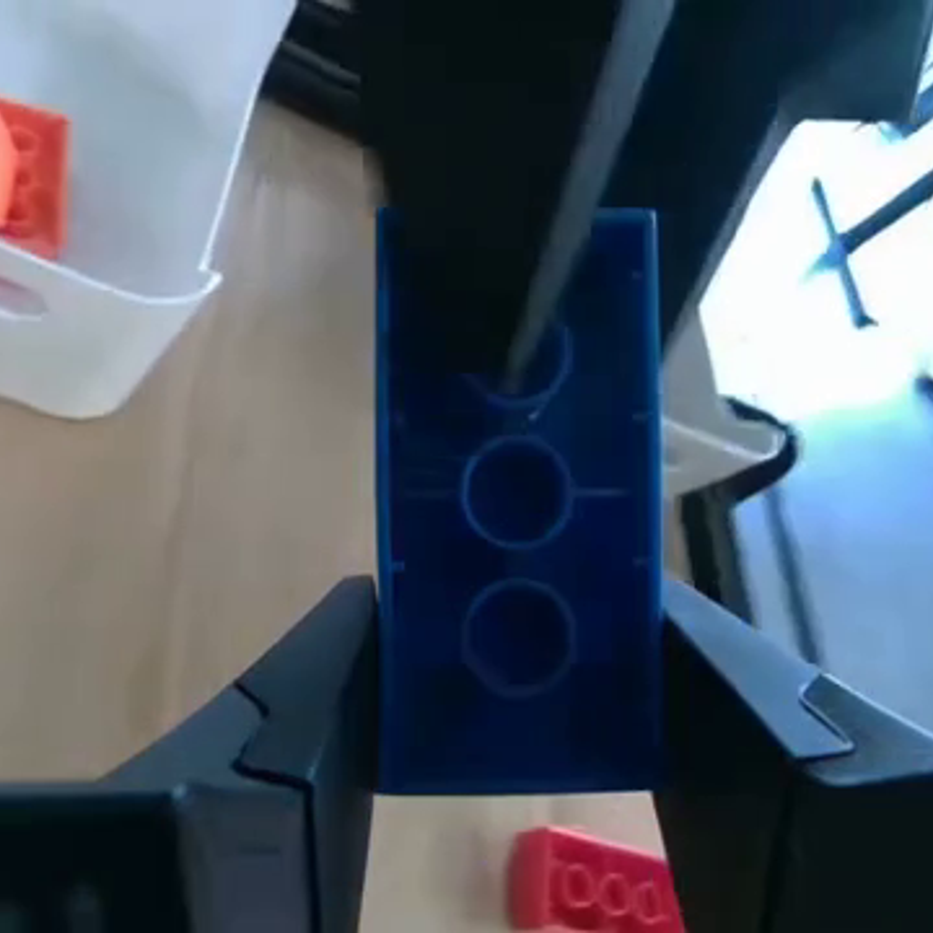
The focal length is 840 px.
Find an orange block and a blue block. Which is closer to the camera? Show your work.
Orange block: at (37, 216), depth ≈ 28.2 cm
Blue block: at (517, 475), depth ≈ 8.9 cm
Comparison: 8.9 < 28.2
Closer: blue block
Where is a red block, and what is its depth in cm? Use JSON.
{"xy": [587, 882], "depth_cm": 28.3}
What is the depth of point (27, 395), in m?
0.274
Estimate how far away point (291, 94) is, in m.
0.425
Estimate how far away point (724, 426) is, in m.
0.413
